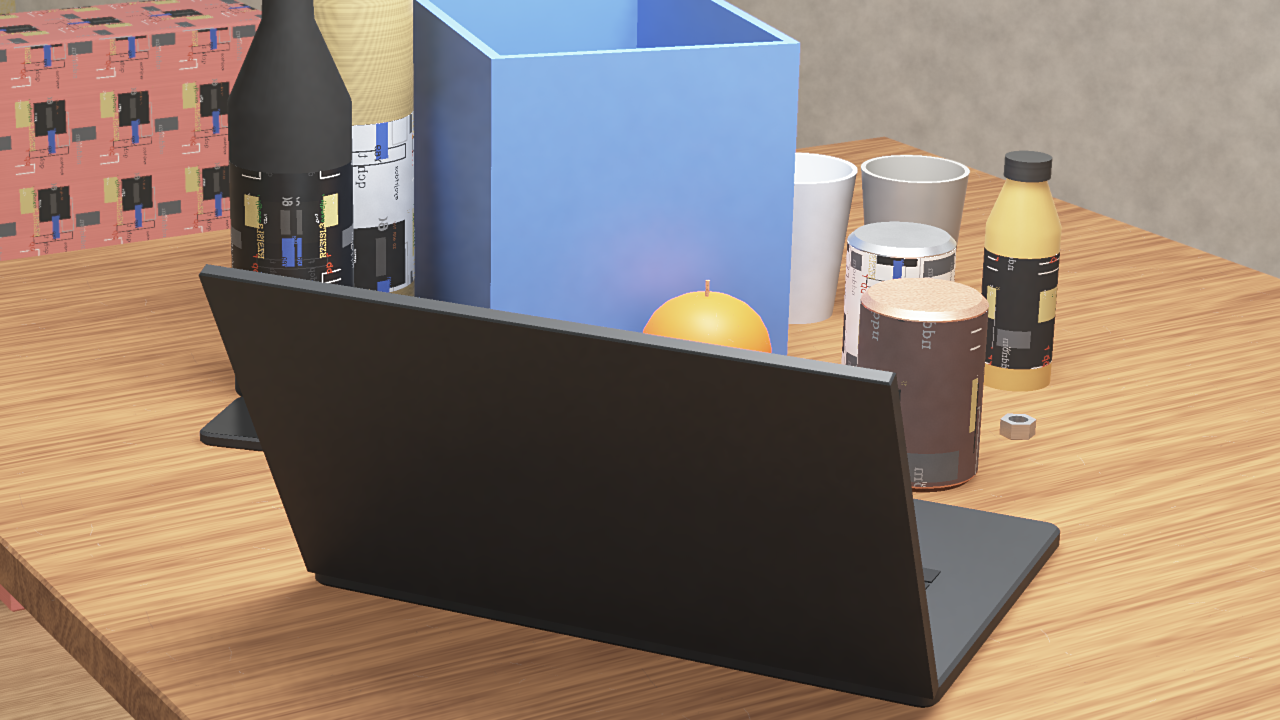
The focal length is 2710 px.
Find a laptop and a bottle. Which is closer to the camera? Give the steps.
Laptop: at (617, 486), depth ≈ 127.6 cm
Bottle: at (1021, 276), depth ≈ 172.1 cm
Compare the depths: 127.6 < 172.1
Closer: laptop
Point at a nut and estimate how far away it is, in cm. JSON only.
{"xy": [1017, 426], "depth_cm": 165.8}
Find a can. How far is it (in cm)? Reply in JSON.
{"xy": [931, 371], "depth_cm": 154.6}
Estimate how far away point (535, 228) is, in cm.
167.6
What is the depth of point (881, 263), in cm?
161.9
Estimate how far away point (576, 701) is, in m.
1.305
